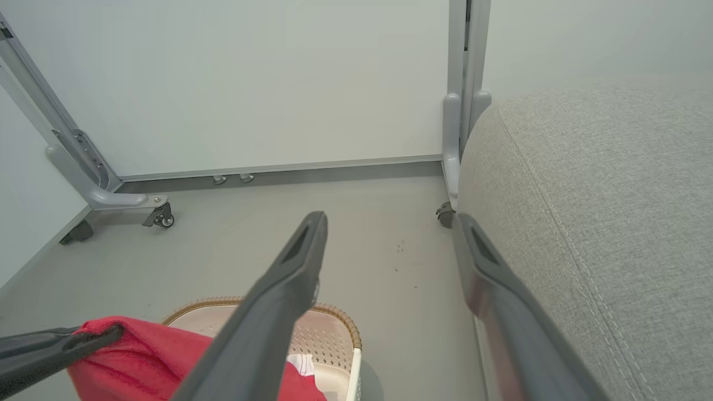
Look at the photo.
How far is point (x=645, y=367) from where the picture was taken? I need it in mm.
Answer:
About 163 millimetres from the camera.
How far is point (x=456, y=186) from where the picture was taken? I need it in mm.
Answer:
About 694 millimetres from the camera.
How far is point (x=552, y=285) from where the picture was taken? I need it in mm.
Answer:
About 232 millimetres from the camera.
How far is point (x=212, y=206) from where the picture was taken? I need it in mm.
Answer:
About 902 millimetres from the camera.
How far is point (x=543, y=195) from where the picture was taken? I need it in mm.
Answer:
About 279 millimetres from the camera.
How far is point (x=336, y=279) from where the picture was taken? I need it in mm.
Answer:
About 645 millimetres from the camera.
